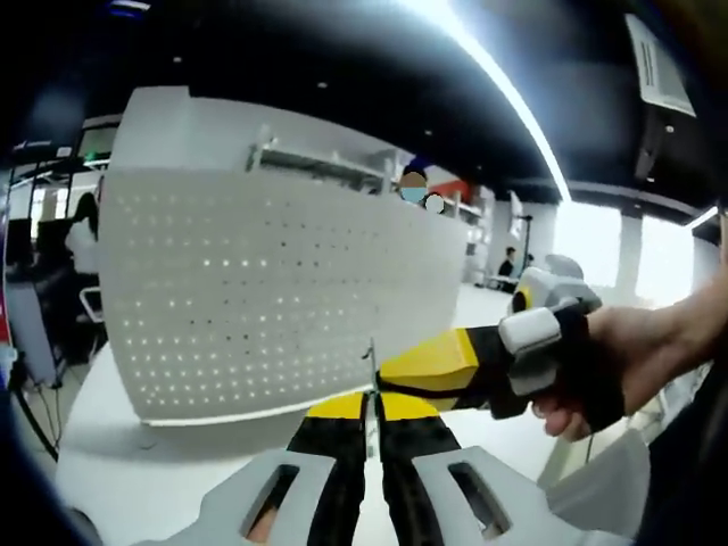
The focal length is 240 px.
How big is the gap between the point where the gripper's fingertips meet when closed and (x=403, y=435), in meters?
0.056

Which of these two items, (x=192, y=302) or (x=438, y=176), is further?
(x=438, y=176)

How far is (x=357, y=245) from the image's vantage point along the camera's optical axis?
38.1cm

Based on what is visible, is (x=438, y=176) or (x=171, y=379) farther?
(x=438, y=176)

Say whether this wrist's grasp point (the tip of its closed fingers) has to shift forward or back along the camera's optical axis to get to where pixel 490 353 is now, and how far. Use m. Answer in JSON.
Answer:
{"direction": "back", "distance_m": 0.021}

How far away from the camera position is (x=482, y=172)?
3856mm

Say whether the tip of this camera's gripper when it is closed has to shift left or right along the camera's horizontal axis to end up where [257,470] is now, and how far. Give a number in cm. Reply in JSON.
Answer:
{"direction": "left", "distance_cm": 2.8}

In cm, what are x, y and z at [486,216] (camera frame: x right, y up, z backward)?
(239.2, 125.1, -437.6)

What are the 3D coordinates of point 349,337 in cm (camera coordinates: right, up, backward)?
(-3.1, -10.2, -41.1)

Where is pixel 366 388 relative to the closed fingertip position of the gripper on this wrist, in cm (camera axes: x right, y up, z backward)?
(0.0, -17.6, -34.0)

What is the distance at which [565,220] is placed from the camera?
147.61 inches

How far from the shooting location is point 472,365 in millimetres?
99

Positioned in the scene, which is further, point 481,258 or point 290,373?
point 481,258

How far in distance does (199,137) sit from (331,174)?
1705 mm

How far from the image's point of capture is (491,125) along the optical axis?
2443 millimetres

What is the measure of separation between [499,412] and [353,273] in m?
0.307

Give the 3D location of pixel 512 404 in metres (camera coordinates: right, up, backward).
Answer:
(0.082, -0.071, -0.106)

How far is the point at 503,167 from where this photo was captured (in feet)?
11.539

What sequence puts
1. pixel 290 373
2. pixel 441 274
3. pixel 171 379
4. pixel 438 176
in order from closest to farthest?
1. pixel 171 379
2. pixel 290 373
3. pixel 441 274
4. pixel 438 176

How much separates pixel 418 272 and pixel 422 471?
17.52 inches

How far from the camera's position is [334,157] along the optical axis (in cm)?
233.4

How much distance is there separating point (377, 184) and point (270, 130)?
5.185ft

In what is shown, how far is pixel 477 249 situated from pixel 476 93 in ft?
9.574

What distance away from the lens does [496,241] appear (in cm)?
481.9

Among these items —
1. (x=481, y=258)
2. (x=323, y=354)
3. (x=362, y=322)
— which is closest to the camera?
(x=323, y=354)

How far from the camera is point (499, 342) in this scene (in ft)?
0.350

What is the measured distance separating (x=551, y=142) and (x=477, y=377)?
3.860 m
